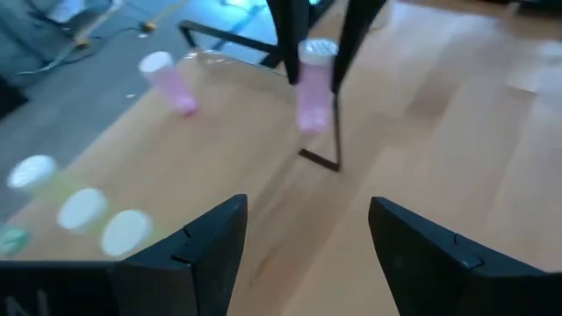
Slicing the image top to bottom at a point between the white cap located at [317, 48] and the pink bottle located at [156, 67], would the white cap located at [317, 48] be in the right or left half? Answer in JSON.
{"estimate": "right"}
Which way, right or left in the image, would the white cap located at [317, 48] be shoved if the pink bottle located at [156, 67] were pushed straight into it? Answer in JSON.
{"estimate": "right"}
